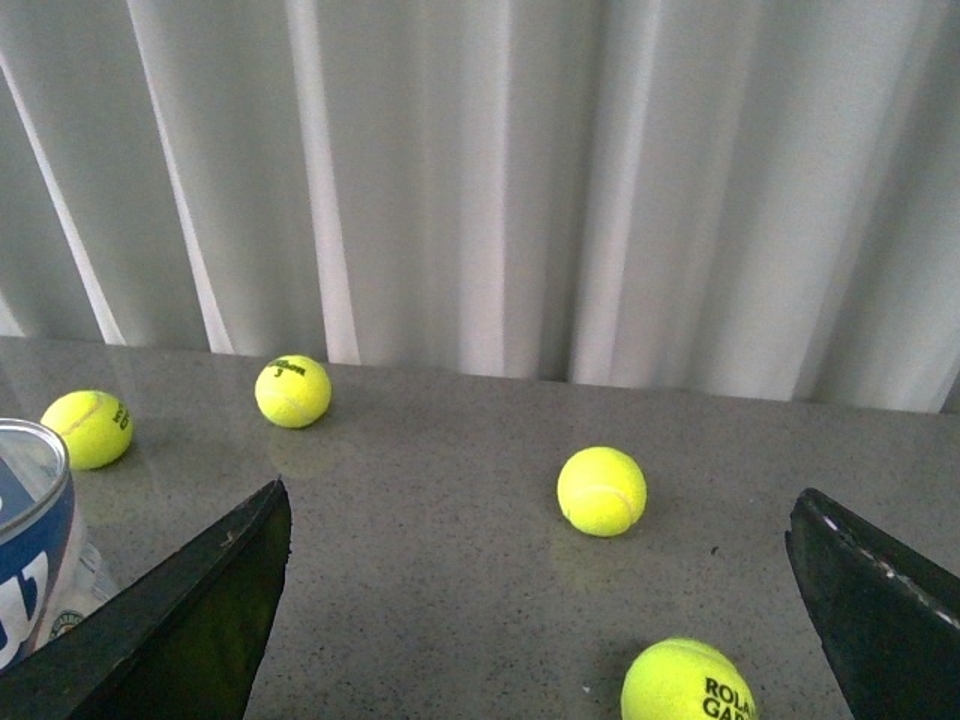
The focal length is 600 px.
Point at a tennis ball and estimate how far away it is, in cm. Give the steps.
Pixel: (602, 486)
Opposite edges: (601, 447), (601, 536)
Size in the image = 536 - 447 = 89 px
True size ≈ 6.7 cm
Distance = focal length * true size / size in the image = 600 * 6.7 / 89 = 45.2 cm
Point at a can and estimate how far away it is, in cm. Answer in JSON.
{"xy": [54, 578], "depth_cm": 22.7}
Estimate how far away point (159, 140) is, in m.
0.587
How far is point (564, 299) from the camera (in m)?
0.650
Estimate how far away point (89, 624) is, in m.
0.067
